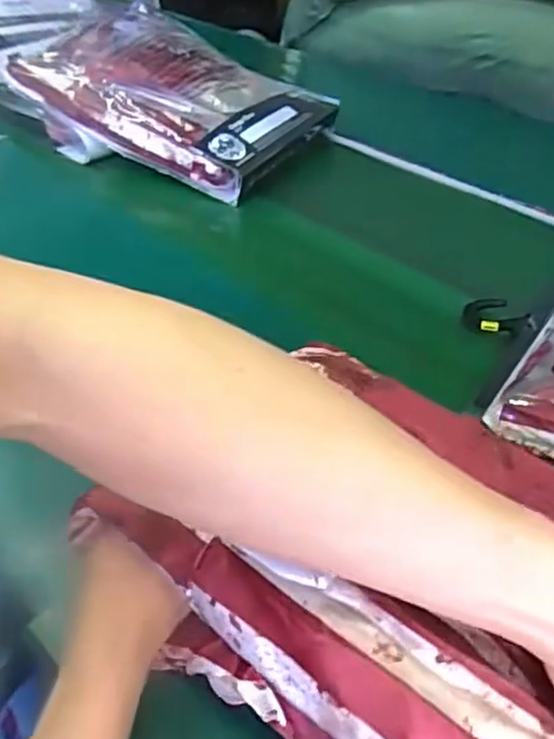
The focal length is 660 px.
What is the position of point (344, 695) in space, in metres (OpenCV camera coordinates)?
(0.028, 0.137, 0.277)

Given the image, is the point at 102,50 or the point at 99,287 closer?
the point at 99,287

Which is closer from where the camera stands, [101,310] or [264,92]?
[101,310]

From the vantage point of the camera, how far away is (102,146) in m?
0.956

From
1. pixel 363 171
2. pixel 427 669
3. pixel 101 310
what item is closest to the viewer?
pixel 101 310

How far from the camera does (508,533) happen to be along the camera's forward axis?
0.820 feet

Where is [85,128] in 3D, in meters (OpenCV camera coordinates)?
(-0.267, -0.337, 0.948)

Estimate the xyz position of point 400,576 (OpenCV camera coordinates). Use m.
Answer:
(0.050, 0.083, 0.262)

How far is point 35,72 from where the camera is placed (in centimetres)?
96.4

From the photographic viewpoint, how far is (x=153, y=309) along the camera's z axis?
0.260 meters

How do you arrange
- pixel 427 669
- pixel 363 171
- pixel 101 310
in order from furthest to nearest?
pixel 363 171
pixel 427 669
pixel 101 310

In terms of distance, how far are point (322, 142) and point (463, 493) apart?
902mm

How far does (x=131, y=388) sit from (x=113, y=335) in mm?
22

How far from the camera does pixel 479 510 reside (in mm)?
251

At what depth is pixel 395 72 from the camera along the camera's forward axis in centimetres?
167.5

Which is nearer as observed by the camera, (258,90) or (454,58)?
(258,90)

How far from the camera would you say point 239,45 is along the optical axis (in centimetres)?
161.8

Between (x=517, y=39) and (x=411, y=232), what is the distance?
787 mm

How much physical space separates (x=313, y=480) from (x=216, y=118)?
777 millimetres

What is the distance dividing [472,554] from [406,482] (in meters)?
0.037

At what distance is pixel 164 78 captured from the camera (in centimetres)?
94.3

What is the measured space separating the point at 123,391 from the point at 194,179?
0.706 m

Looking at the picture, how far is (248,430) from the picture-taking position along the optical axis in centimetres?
24.2
